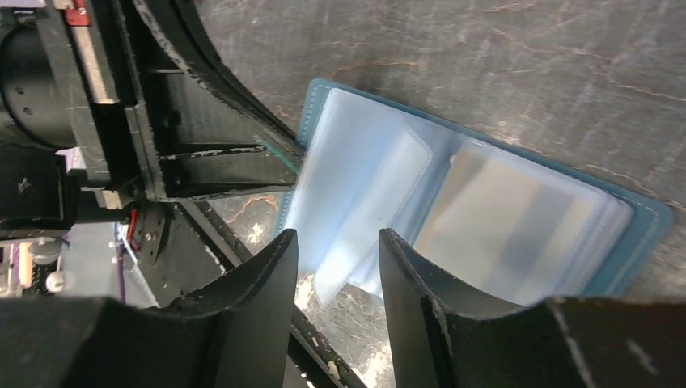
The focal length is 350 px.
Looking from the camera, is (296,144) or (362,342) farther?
(362,342)

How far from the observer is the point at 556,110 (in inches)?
5.51

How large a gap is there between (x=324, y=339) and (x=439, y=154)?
14.3 centimetres

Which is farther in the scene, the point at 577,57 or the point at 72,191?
the point at 72,191

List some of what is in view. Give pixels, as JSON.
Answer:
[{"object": "clear sleeve", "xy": [367, 215]}]

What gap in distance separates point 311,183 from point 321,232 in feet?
0.089

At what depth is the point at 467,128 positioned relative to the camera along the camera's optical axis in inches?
6.45

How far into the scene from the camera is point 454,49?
168 mm

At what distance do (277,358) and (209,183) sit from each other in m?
0.110

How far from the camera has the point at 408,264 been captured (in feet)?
0.330

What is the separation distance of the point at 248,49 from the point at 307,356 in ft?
0.784

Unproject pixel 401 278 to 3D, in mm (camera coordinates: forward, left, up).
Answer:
(94, -16, -22)

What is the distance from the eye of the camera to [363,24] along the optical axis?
20.3cm

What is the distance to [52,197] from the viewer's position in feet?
1.107

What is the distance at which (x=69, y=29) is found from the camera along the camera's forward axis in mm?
130

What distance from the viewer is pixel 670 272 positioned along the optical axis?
4.66 inches

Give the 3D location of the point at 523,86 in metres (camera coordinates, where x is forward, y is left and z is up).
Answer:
(0.148, -0.078, 0.047)

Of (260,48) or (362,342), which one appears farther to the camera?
(260,48)
